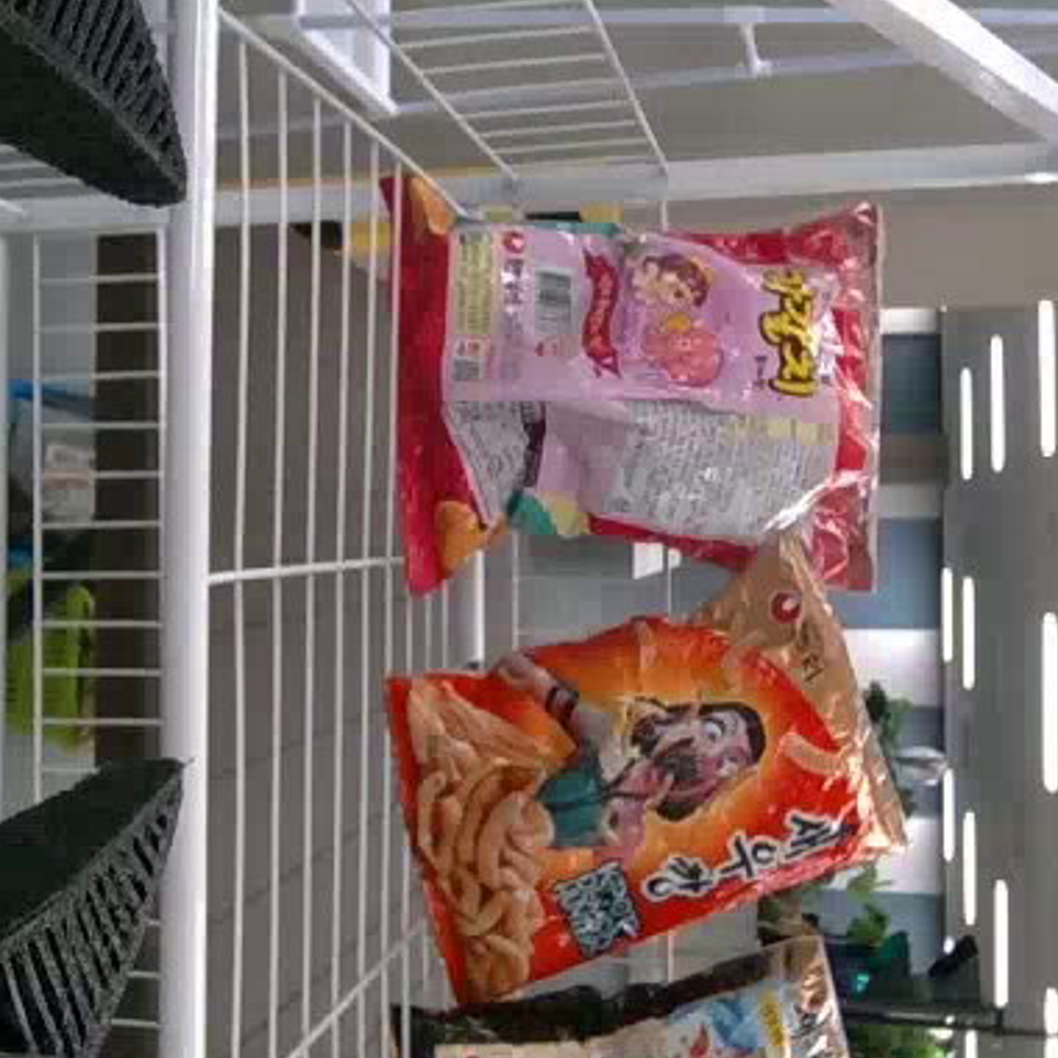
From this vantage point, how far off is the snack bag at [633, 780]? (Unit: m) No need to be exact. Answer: ~0.44 m
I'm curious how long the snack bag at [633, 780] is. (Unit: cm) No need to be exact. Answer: ~20 cm
